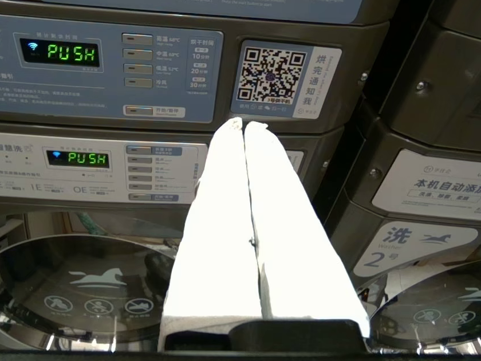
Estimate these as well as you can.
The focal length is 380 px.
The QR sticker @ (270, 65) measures 6.1 cm across.
